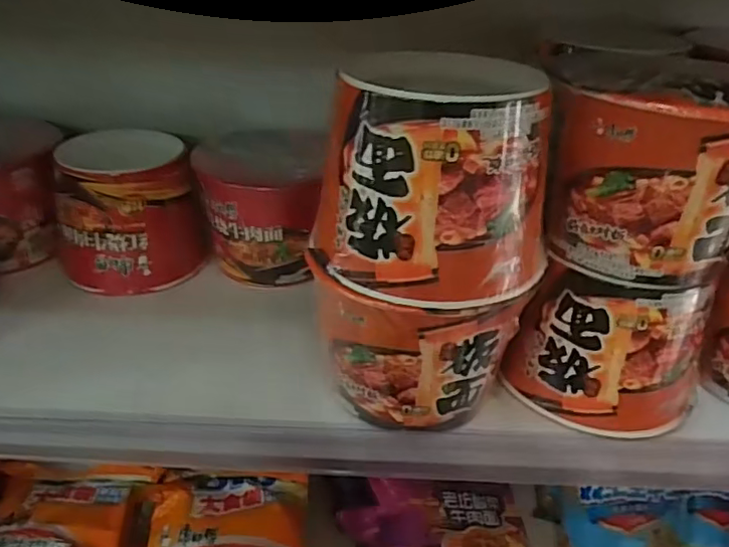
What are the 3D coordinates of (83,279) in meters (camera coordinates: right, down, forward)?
(-0.230, 0.004, 0.482)

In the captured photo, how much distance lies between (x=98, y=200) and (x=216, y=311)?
130 millimetres

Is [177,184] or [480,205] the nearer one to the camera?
[480,205]

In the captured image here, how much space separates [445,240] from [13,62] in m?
0.538

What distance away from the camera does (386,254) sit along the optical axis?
12.40 inches

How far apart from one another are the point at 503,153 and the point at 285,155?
260mm

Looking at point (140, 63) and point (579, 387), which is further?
point (140, 63)

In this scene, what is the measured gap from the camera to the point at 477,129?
28.2 cm

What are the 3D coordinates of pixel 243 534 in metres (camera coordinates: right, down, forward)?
(-0.116, 0.250, 0.566)

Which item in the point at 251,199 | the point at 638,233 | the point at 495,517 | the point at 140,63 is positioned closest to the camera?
the point at 638,233

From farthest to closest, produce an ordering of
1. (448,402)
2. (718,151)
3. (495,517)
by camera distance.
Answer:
(495,517) > (448,402) > (718,151)

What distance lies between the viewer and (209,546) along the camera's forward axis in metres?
0.544

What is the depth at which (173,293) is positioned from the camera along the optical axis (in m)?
0.507

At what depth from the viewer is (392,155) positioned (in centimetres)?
29.3

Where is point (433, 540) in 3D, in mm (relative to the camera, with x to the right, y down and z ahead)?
(65, 250, 555)

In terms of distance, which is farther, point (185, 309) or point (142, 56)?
point (142, 56)

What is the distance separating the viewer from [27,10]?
2.118 ft

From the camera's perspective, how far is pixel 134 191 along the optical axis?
478 mm

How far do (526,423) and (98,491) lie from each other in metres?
0.447

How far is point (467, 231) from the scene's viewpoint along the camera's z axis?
303 millimetres

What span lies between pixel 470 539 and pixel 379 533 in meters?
0.089

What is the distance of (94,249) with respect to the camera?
494mm

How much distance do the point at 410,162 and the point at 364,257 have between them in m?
0.060
